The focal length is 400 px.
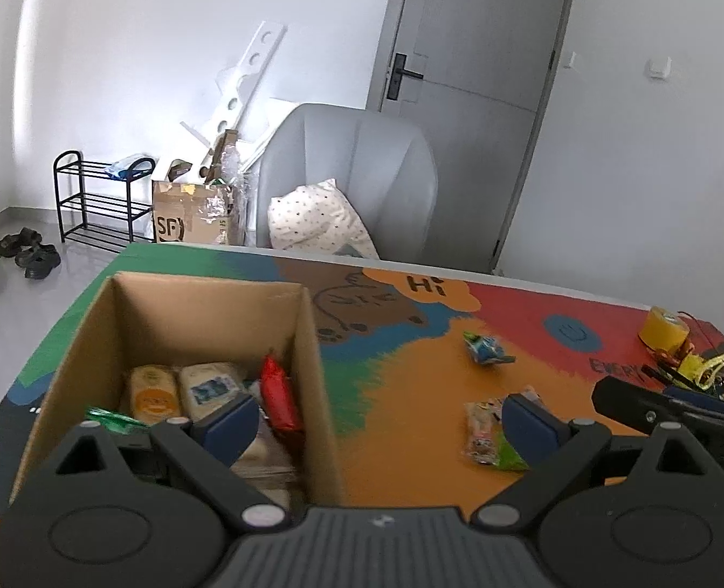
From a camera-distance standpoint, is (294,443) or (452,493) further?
(452,493)

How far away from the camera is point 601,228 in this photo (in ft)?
4.10

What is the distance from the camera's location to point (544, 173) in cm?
171.8

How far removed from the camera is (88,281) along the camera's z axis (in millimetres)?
1583

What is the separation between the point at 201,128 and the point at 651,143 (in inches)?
73.85

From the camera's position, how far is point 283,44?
5.207 feet

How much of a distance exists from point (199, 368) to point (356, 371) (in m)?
0.15

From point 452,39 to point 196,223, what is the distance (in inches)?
57.59

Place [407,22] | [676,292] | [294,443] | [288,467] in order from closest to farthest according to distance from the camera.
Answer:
[288,467], [294,443], [676,292], [407,22]

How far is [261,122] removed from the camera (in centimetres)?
176.3

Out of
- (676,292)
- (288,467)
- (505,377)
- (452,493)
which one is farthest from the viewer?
(676,292)

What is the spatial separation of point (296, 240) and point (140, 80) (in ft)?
4.97

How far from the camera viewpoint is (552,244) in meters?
1.59

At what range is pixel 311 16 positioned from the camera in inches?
59.82

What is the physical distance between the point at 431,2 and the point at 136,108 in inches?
60.79

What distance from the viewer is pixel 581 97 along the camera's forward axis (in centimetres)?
140.0

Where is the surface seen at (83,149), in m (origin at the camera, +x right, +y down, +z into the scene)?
(-1.585, -0.825, 1.766)

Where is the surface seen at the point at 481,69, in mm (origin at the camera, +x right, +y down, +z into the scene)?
(557, -1084, 1651)

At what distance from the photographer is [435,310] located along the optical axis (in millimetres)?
496

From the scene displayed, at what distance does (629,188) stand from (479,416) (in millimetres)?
1199

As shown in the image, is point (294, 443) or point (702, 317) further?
point (702, 317)

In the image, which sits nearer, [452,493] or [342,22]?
[452,493]

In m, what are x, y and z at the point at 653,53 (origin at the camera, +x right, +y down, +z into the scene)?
(0.972, -0.834, 0.906)
